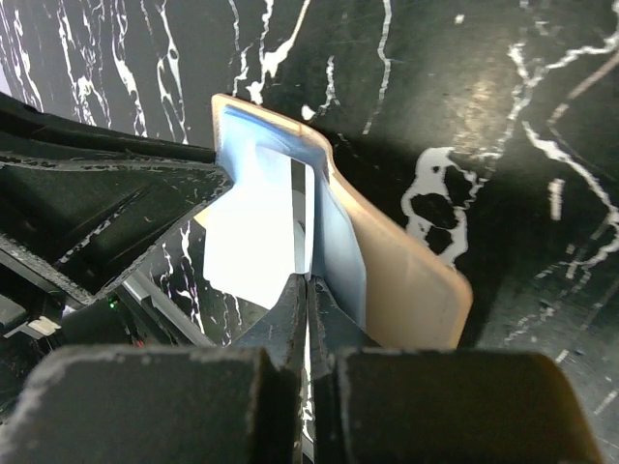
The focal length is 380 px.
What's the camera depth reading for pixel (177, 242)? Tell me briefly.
Estimated at 27.3 centimeters.
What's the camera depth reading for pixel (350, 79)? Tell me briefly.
Estimated at 13.0 centimeters.
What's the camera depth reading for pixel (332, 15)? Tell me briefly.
Estimated at 12.6 centimeters.
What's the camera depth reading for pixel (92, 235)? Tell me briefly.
Estimated at 15.5 centimeters.
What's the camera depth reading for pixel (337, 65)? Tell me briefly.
Estimated at 13.2 centimeters.
